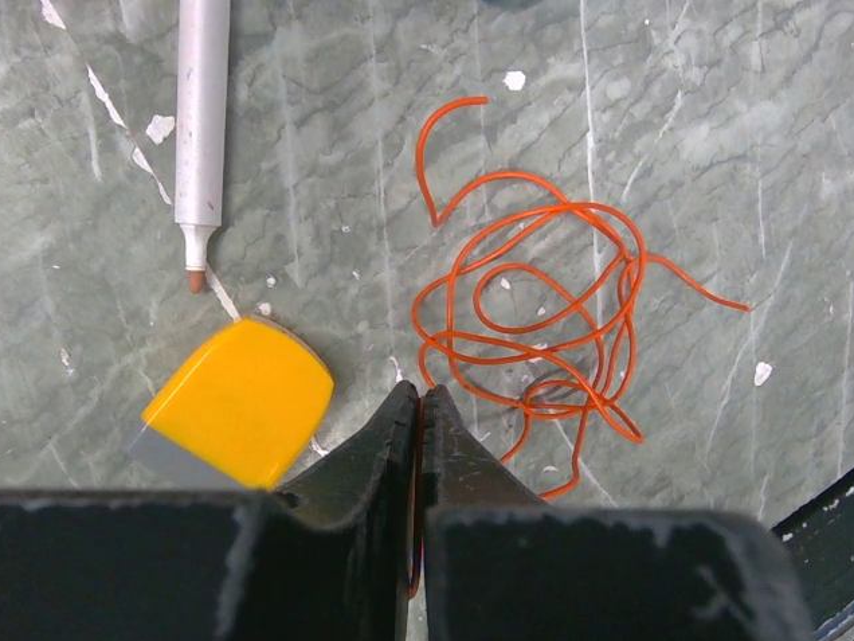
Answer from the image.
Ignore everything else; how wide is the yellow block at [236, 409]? The physical width of the yellow block at [236, 409] comes out to 0.041 metres.
